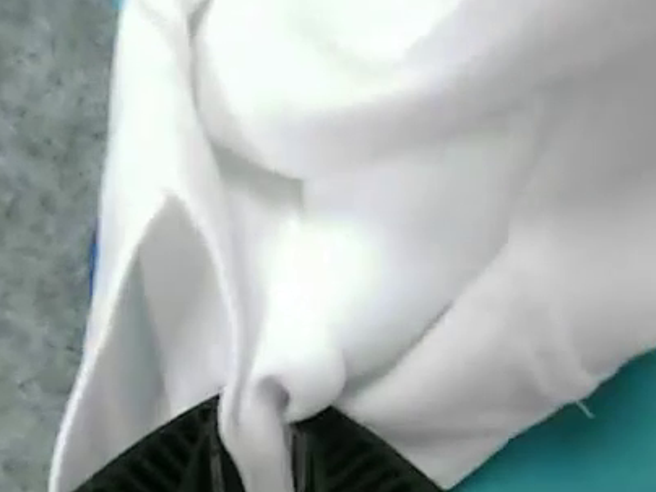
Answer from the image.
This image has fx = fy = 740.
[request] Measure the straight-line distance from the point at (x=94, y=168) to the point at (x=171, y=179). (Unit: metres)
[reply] 0.036m.
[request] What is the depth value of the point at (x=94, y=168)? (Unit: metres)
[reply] 0.143m.
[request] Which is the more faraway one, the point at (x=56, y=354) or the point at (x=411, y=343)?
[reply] The point at (x=56, y=354).
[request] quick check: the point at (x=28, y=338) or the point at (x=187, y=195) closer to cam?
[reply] The point at (x=187, y=195).
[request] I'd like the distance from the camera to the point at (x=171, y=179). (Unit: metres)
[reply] 0.114m.
